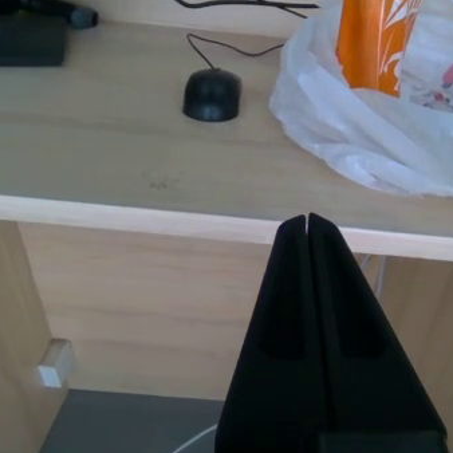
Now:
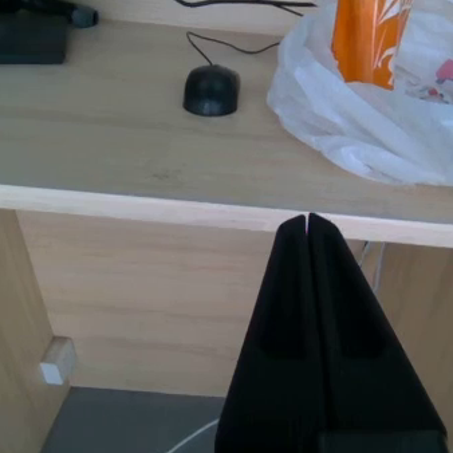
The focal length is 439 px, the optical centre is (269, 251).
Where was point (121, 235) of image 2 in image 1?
[120, 238]
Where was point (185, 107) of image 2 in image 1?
[185, 113]
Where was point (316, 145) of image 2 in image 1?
[320, 153]
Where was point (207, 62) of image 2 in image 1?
[208, 65]
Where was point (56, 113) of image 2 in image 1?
[53, 118]
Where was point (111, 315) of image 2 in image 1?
[111, 318]
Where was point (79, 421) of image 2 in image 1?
[78, 424]
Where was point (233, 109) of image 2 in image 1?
[235, 114]
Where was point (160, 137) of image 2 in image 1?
[159, 144]
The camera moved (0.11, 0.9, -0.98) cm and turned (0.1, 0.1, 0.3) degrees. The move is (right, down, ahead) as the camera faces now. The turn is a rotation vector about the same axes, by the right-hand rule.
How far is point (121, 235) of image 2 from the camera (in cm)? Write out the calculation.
Same point in image 1: (120, 238)
Lens distortion: small
With the camera's turn undone = (120, 238) rotated by (-0.1, -0.1, -0.3) degrees = (119, 240)
Disparity in y = 240 - 235 = 5 px, too small to triangulate
Estimated depth ~ 83.4 cm
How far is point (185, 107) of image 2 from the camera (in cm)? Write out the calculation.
Same point in image 1: (185, 113)
Lens distortion: small
With the camera's turn undone = (185, 113) rotated by (-0.1, -0.1, -0.3) degrees = (184, 114)
Disparity in y = 114 - 107 = 7 px, too small to triangulate
Estimated depth ~ 39.0 cm
